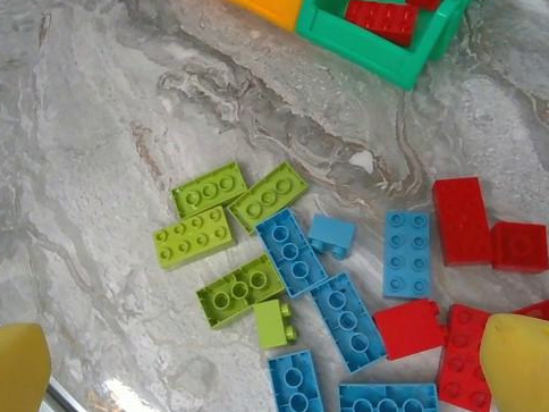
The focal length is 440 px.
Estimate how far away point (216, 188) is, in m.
0.385
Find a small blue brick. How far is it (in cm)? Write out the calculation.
Position in the image: (373, 410)
Endpoints: (340, 410), (438, 410)
Span in pixels = 438 - 340 = 98 px
Physical span: about 6.2 cm
Distance from the camera = focal length * physical span / span in pixels = 440 * 6.2 / 98 = 27.8 cm
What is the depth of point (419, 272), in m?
0.317
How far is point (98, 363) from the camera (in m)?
0.358
